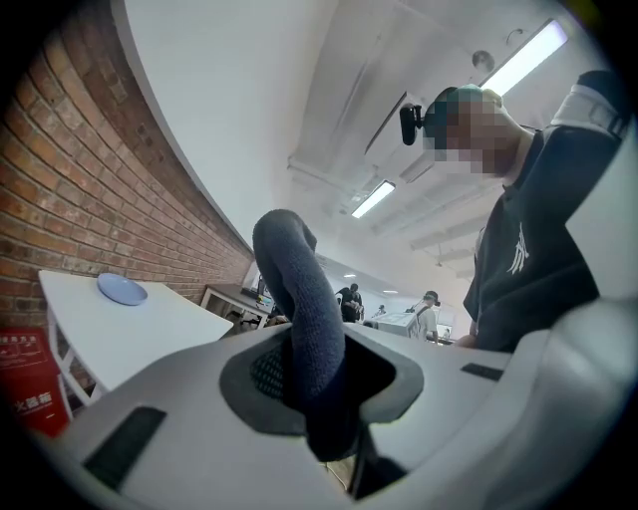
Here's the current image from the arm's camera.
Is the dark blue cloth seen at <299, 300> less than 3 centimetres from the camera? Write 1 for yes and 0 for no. 0
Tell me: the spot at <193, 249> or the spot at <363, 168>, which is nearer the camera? The spot at <193, 249>.
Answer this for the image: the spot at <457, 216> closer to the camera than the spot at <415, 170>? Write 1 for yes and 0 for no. 0
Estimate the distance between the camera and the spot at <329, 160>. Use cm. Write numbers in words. Two hundred twenty-nine centimetres.
